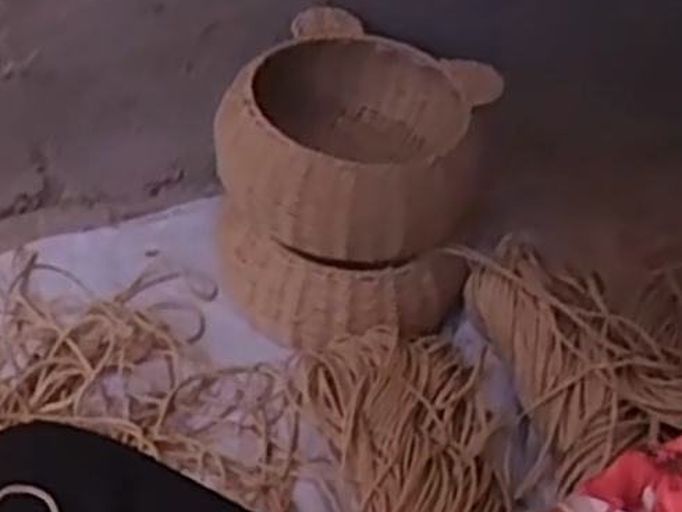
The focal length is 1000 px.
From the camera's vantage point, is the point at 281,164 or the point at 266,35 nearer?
the point at 281,164

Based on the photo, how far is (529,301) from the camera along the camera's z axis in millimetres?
1145

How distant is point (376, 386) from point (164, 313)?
0.309 m

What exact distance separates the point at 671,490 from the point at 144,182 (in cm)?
116.6

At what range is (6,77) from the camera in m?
1.219

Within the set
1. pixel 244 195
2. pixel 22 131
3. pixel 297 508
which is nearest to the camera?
pixel 297 508

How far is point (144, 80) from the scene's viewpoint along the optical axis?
1.342m

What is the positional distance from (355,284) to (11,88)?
19.47 inches

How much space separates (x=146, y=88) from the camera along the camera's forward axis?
4.413ft

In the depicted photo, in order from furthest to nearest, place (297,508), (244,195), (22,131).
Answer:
(22,131) → (244,195) → (297,508)

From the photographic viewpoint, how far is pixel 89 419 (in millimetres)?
1062

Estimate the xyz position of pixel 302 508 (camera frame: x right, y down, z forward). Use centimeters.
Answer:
(-4.0, 26.7, 103.9)

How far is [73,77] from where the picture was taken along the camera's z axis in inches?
49.97

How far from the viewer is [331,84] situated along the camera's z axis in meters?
1.343

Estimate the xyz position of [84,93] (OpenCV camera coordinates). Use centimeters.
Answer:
(-33.7, -21.3, 130.3)

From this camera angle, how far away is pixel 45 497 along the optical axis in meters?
0.418

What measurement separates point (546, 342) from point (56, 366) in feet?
1.804

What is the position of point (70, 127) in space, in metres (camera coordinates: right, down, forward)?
(-0.361, -0.172, 1.320)

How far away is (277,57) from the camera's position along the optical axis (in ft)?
4.172

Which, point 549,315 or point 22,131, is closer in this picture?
point 549,315

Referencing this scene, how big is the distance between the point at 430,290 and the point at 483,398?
15.1cm

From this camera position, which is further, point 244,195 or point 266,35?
point 266,35

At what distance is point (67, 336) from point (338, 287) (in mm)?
320
